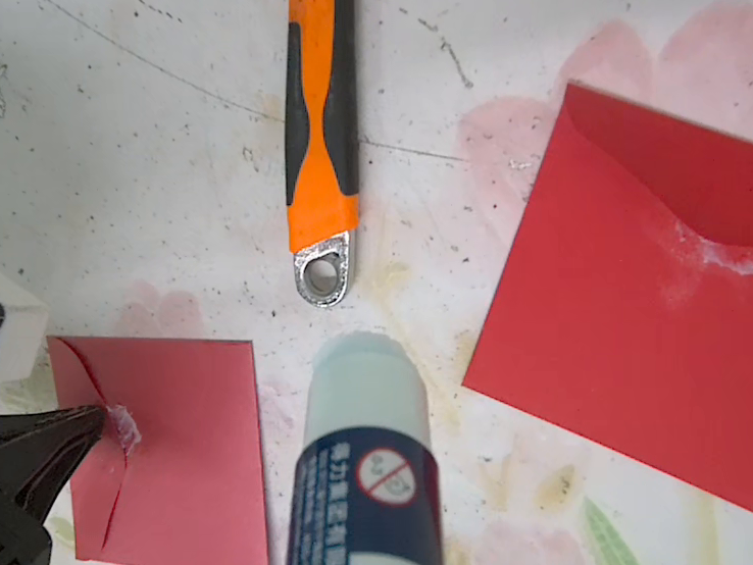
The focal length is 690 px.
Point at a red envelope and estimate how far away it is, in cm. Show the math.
Pixel: (699, 256)
Endpoints: (632, 458), (746, 140)
Size in pixels = √((746 − 632)² + (458 − 140)²) = 338 px
True size ≈ 10.9 cm
Distance from the camera = focal length × true size ÷ size in pixels = 690 × 10.9 ÷ 338 = 22.3 cm
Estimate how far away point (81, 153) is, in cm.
29.9
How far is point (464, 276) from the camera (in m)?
0.258
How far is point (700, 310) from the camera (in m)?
0.234
